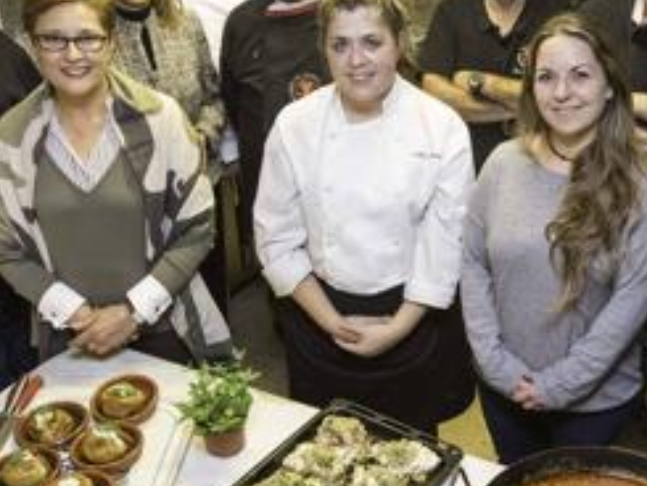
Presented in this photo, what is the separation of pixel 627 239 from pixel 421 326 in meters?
0.64

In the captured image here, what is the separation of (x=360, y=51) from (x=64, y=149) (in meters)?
0.73

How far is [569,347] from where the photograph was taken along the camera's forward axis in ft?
5.96

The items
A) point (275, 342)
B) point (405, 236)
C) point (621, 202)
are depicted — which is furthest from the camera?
point (275, 342)

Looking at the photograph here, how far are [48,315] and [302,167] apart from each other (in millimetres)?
683

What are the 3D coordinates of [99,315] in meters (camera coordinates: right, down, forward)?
(-0.51, 0.17, 2.10)

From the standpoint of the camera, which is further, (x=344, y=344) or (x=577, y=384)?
(x=344, y=344)

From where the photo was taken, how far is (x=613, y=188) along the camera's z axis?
1.65 metres

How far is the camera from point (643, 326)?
1799 millimetres

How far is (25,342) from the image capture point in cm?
260

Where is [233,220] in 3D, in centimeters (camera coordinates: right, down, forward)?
(-44, -12, 451)

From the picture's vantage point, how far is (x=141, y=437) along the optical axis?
1.77m

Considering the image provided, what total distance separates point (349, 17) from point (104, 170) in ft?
2.27

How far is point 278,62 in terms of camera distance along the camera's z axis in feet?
8.58

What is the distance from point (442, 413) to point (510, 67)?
3.57ft

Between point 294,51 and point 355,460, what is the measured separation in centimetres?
142

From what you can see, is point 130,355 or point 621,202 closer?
point 621,202

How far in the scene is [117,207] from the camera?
209cm

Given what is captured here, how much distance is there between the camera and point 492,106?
8.11 ft

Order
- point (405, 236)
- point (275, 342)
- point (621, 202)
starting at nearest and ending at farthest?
point (621, 202), point (405, 236), point (275, 342)

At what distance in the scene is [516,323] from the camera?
6.06ft

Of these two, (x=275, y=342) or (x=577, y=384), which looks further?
(x=275, y=342)

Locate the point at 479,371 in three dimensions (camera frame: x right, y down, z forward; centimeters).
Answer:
(38, 31, 193)
